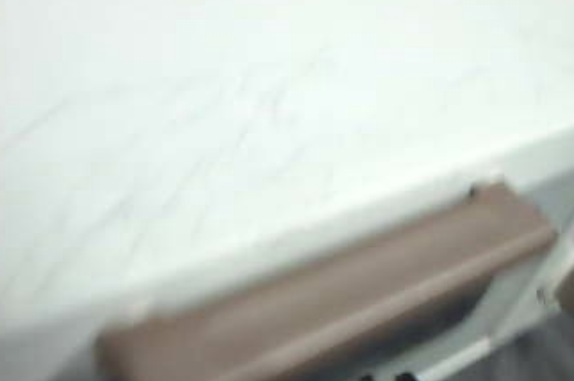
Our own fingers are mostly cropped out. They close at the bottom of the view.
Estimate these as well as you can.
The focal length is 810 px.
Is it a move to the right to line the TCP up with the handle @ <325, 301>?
No
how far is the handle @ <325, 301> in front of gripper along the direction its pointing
70 millimetres
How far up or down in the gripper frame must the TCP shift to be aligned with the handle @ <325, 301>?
Down: 23 millimetres
